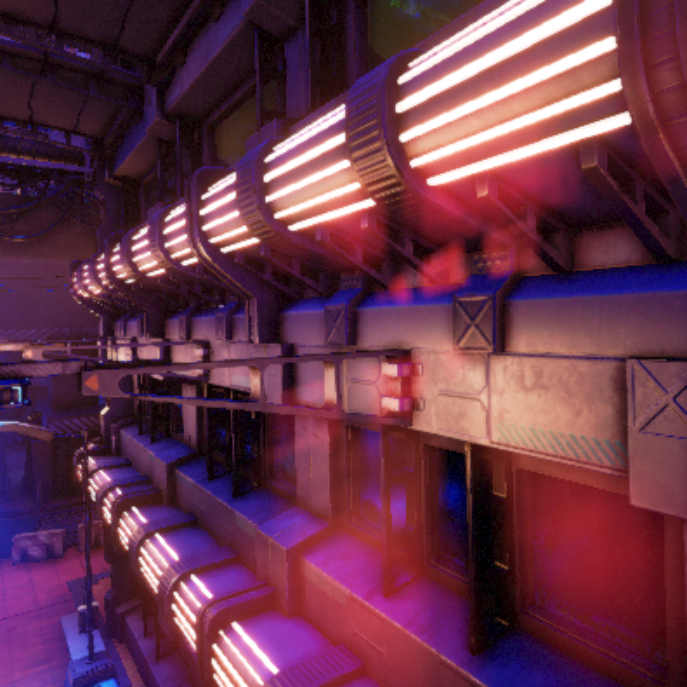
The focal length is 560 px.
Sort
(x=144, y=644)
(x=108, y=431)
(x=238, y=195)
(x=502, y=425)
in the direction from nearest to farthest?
(x=502, y=425)
(x=238, y=195)
(x=144, y=644)
(x=108, y=431)

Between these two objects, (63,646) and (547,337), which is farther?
(63,646)

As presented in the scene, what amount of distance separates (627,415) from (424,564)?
3.09 meters

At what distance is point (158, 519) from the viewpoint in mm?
9638

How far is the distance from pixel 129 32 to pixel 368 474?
25.9 ft

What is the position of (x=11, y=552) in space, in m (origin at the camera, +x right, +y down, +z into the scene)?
(-11.83, 7.56, 22.61)

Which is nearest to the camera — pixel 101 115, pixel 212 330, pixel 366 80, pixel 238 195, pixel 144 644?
pixel 366 80

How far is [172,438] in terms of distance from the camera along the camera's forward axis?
41.9 ft

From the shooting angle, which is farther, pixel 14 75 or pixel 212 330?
pixel 14 75

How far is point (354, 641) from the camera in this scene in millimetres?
5381

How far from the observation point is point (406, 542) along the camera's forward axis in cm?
575

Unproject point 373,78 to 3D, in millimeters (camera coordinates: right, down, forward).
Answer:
(187, -1506, 3103)

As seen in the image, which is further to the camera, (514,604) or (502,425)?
(514,604)

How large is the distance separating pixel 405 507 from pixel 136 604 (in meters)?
12.2

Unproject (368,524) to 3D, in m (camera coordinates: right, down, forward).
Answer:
(0.33, 2.02, 6.31)

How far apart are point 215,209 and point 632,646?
16.7ft

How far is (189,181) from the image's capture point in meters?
6.22

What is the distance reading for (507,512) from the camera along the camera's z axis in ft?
13.9

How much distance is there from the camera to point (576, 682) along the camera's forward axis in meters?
3.63

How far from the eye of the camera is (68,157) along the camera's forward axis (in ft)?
76.3

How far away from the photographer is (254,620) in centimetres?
638

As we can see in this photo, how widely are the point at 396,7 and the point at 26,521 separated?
26969 millimetres

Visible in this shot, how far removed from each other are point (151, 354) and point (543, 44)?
10201 millimetres
